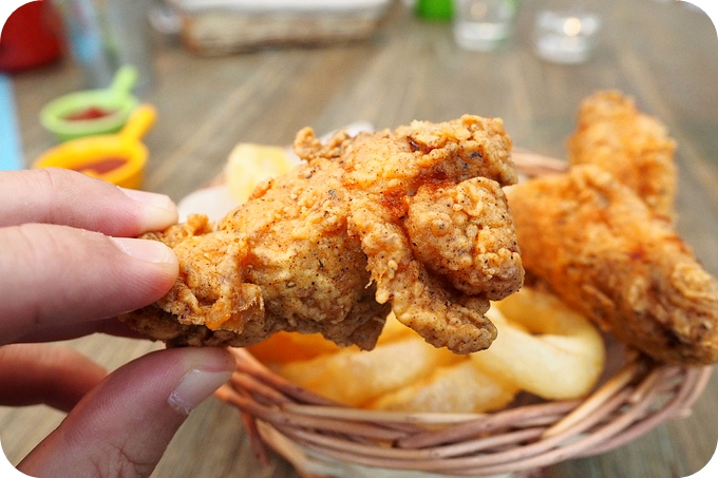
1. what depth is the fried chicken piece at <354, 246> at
167mm
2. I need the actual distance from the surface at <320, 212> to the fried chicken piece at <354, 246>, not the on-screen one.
11mm
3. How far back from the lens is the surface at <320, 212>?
165mm
